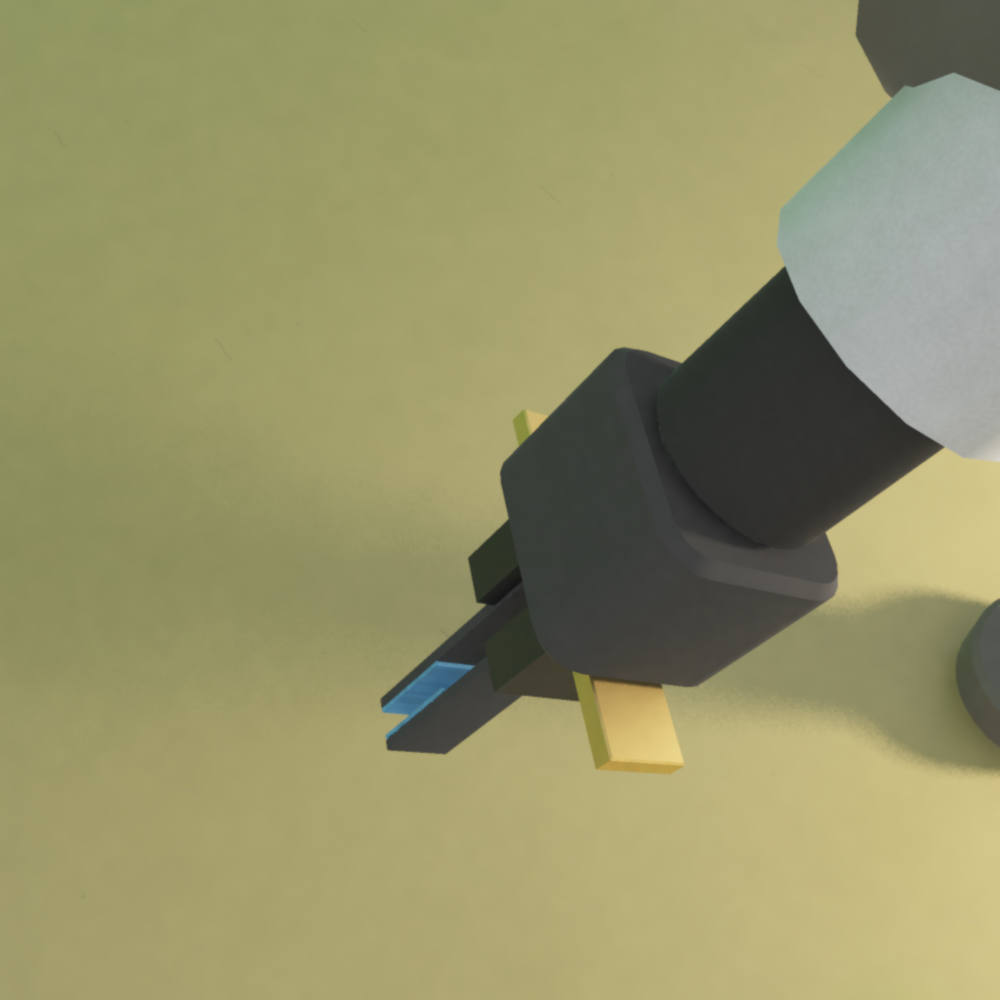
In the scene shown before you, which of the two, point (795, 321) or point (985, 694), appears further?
point (985, 694)

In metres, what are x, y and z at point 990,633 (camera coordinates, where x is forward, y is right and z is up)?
(0.652, 0.284, -0.077)

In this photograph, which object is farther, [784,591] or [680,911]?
[680,911]

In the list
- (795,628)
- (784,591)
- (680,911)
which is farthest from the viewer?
(795,628)

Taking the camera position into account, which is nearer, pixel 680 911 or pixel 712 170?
pixel 680 911

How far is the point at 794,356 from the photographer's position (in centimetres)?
20.3

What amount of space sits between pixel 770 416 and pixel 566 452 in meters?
0.05

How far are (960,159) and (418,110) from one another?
889 mm

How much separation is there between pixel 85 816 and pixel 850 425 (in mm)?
544

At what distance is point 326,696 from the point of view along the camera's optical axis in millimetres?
665

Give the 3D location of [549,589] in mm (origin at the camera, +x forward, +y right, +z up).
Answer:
(242, 11, -19)

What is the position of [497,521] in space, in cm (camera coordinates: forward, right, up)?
(73.9, -0.2, -1.4)

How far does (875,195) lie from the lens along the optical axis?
0.18 m

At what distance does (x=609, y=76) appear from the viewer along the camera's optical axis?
1.03 m

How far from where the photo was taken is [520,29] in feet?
3.52

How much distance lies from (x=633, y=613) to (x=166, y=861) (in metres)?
0.47

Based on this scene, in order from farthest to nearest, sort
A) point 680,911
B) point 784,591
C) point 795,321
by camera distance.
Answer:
point 680,911
point 784,591
point 795,321

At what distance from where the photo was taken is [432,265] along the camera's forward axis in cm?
88.1

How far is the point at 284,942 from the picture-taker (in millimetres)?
583

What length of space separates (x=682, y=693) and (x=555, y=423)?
44.6 centimetres

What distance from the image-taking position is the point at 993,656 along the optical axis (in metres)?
0.64

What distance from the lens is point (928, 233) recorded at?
175mm

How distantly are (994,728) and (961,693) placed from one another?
0.096 feet
